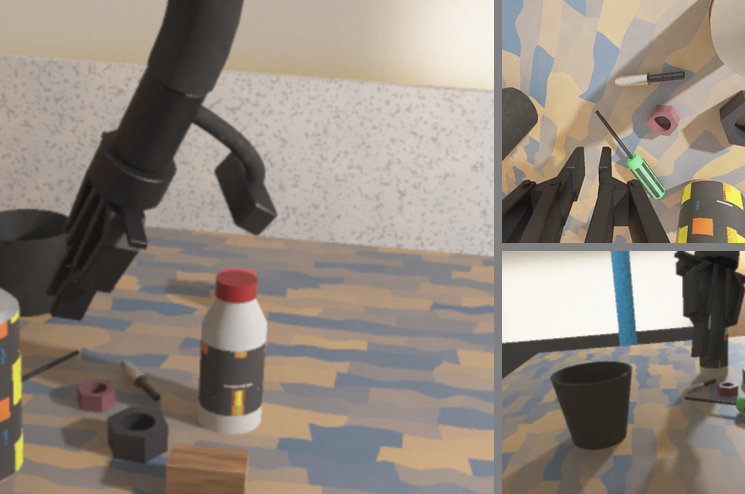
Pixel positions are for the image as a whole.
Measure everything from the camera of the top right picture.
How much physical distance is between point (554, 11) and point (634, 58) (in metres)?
0.08

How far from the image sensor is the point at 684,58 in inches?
5.86

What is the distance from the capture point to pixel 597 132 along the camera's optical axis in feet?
0.74

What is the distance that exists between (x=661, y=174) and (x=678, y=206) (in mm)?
57

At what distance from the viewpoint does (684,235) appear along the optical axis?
16.4 centimetres

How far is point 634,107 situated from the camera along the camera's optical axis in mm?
189

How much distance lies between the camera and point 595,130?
0.23m

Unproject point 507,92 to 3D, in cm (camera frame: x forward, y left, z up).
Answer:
(22.3, 14.1, 3.5)

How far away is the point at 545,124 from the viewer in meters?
0.26

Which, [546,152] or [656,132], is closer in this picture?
[656,132]

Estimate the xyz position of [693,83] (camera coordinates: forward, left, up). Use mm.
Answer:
(156, -59, 32)

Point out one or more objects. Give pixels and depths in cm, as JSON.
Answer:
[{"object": "screwdriver", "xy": [639, 167], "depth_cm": 20.8}, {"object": "bottle", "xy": [739, 38], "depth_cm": 5.4}, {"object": "plug", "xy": [646, 79], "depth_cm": 15.8}, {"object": "nut", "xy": [662, 127], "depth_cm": 18.2}]

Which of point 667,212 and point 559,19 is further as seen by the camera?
point 667,212

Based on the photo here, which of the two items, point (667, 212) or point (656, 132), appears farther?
point (667, 212)

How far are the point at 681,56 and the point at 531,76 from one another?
0.17m

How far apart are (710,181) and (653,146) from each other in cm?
6.9

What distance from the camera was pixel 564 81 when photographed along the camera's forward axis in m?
0.20

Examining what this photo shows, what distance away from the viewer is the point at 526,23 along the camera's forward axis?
183mm
